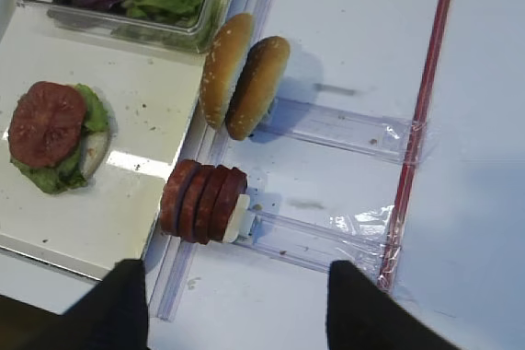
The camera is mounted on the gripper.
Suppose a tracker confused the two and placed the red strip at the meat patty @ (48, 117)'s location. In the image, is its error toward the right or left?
left
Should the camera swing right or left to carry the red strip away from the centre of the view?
left
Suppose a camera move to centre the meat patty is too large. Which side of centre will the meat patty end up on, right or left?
right
